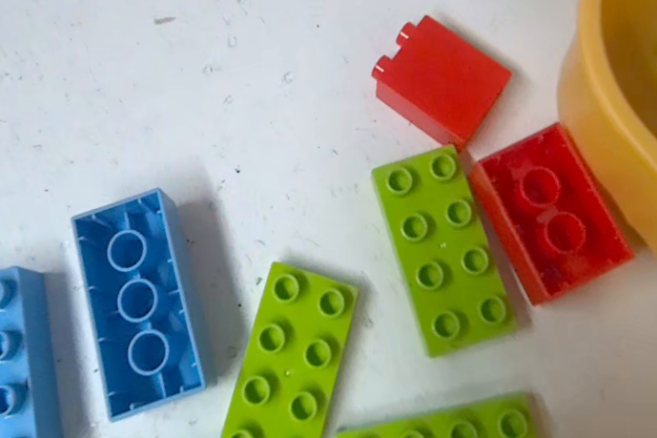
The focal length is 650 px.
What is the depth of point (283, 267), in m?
0.224
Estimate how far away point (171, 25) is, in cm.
26.2
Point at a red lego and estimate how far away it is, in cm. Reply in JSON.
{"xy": [441, 82], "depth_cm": 23.3}
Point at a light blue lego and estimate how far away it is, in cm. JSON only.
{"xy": [129, 238], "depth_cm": 21.9}
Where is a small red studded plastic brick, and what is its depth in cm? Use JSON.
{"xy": [536, 190], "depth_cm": 21.9}
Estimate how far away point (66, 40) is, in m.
0.262
